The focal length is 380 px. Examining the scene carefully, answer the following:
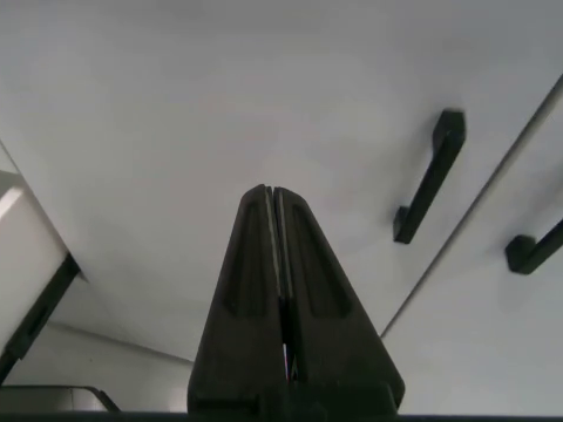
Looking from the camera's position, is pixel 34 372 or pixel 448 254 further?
pixel 34 372

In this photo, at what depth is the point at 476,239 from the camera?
0.988 ft

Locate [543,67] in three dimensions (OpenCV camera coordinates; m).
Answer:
(0.124, -0.068, 0.194)

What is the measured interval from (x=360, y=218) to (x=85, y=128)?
226 mm

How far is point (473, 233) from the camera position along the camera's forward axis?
297 mm

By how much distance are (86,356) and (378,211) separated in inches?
26.87

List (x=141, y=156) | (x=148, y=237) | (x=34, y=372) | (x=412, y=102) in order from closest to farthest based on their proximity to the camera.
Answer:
(x=412, y=102), (x=141, y=156), (x=148, y=237), (x=34, y=372)

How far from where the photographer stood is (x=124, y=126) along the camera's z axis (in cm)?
27.2

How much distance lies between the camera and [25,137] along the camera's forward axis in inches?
11.99

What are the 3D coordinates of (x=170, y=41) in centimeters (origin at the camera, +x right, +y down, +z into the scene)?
(-6.3, -9.6, 21.1)

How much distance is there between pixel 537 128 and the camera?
8.65 inches

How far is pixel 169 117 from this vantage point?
258mm

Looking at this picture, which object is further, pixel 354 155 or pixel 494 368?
pixel 494 368

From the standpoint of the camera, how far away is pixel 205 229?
359 millimetres

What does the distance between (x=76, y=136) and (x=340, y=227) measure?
8.89 inches

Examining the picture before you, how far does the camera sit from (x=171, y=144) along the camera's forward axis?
0.914 ft

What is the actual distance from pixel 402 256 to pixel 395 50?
0.189 m

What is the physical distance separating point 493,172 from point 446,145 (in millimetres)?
58

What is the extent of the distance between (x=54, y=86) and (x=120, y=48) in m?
0.072

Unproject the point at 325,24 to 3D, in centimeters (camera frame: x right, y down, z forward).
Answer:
(2.1, -9.1, 18.8)

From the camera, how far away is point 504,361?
451 mm

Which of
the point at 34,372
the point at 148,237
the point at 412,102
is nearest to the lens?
the point at 412,102

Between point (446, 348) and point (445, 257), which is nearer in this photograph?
point (445, 257)
